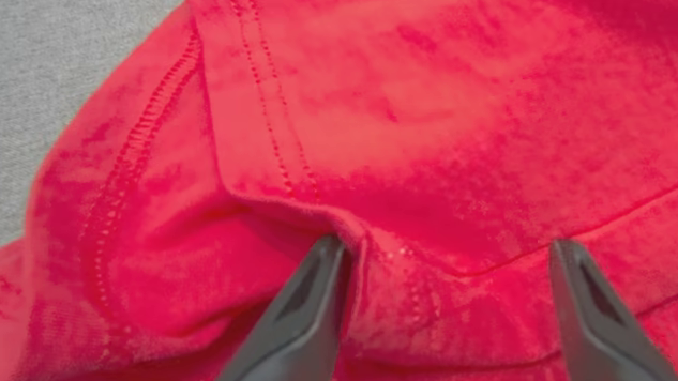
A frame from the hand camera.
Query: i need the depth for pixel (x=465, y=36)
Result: Its depth is about 142 millimeters.
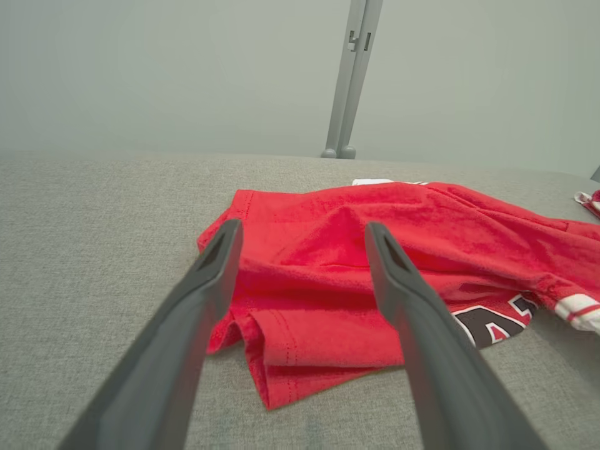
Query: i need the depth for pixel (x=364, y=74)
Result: Its depth is about 654 millimeters.
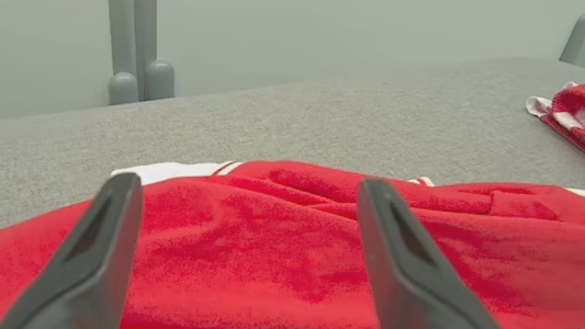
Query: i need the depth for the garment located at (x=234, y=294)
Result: Its depth is about 195 millimeters.
